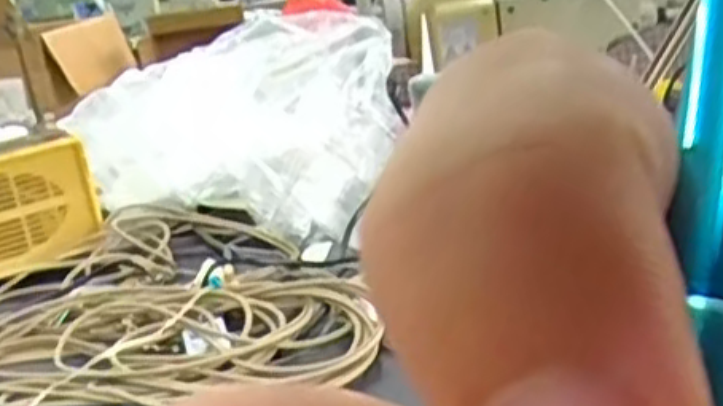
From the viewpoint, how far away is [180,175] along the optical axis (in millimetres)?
1015

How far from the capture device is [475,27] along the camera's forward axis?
1.19 m

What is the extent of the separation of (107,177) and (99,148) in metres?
0.03

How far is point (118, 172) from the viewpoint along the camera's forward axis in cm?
101.0

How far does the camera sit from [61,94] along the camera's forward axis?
74.28 inches

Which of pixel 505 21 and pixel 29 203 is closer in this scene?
pixel 29 203

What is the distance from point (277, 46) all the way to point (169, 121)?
0.14 meters

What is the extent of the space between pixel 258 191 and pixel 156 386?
283mm

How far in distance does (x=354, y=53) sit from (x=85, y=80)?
122.0 centimetres

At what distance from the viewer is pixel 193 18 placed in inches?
81.63

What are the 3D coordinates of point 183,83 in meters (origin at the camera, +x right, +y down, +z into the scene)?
(-0.188, -0.127, 1.012)

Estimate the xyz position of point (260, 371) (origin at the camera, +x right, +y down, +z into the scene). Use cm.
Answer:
(-6.6, 11.0, 62.0)

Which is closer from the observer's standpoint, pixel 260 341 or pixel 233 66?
pixel 260 341

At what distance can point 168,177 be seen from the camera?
1013mm

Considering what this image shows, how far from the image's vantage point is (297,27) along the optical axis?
1014mm

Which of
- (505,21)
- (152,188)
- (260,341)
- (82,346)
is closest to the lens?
(260,341)

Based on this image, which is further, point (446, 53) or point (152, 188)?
point (446, 53)

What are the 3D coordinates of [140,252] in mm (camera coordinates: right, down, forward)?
(-194, 43, 839)

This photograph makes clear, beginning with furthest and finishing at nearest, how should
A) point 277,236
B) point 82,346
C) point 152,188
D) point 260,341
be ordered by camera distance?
1. point 152,188
2. point 277,236
3. point 82,346
4. point 260,341

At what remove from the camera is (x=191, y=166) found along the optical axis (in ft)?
3.33

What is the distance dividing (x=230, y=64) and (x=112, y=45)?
46.08 inches

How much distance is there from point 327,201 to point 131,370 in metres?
0.25

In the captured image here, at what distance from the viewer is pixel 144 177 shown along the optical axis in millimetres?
1009
